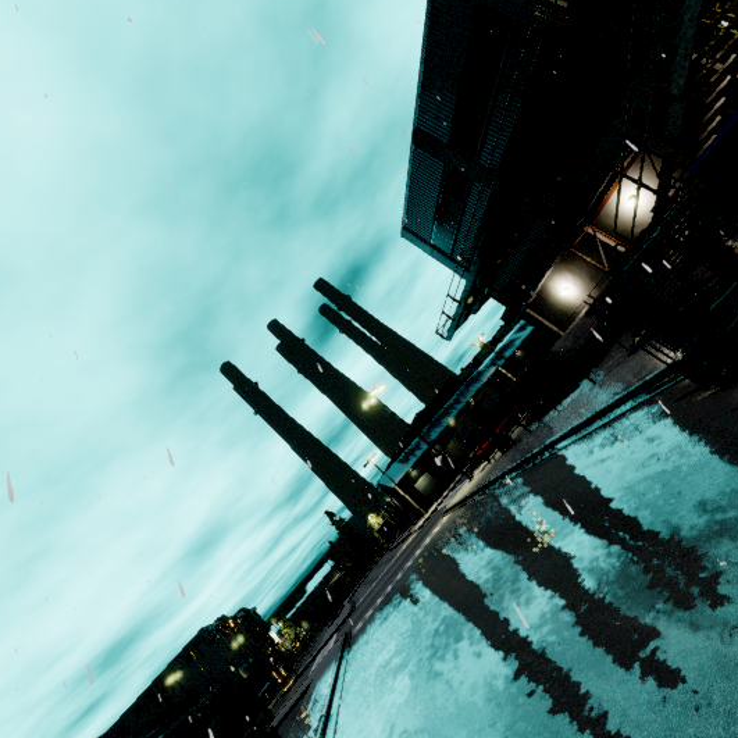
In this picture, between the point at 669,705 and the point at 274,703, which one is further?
the point at 274,703

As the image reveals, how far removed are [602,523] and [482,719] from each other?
3366mm

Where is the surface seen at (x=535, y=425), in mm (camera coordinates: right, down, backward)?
(8968, 2998, -24770)

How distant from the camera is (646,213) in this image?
19.8 m

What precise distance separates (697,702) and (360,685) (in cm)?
1415

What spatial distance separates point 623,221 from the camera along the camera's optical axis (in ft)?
68.1

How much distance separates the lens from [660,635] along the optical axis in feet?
14.1

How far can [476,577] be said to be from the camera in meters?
12.0

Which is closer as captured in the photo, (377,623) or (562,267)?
(377,623)

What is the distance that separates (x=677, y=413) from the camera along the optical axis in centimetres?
808

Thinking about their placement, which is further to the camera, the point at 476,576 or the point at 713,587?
the point at 476,576

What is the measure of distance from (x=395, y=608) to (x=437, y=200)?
908 inches

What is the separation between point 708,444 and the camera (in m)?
6.26

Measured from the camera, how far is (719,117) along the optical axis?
1142 cm

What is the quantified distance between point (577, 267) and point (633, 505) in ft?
66.9

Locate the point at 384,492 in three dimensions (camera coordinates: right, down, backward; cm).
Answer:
(228, 1963, -7225)

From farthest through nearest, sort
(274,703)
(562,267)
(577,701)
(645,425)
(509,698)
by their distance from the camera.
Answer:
1. (274,703)
2. (562,267)
3. (645,425)
4. (509,698)
5. (577,701)

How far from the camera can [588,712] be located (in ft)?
14.4

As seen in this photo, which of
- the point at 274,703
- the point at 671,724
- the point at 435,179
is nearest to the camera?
the point at 671,724

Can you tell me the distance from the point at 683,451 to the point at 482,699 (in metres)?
4.56

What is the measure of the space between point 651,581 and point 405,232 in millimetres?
29981

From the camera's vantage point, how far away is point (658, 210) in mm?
11179

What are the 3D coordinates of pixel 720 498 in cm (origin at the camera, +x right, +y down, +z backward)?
(379, 138, -509)
